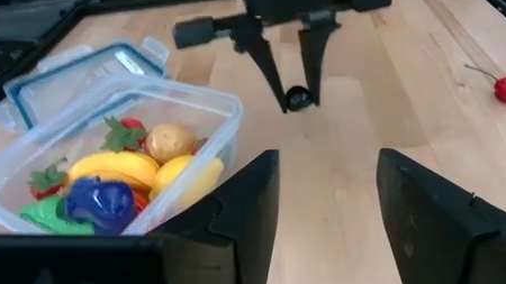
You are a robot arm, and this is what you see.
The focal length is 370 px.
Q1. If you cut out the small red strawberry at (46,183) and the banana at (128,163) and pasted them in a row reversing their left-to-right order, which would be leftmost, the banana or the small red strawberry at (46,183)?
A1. the banana

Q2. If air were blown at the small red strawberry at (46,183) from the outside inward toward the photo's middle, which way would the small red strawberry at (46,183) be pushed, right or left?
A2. right

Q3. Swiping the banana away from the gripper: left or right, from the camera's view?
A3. left

